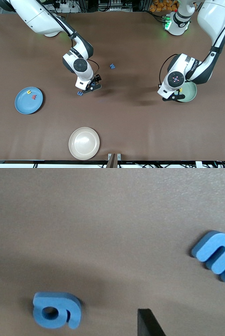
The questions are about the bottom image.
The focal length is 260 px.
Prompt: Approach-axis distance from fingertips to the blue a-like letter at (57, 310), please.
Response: about 1.7cm

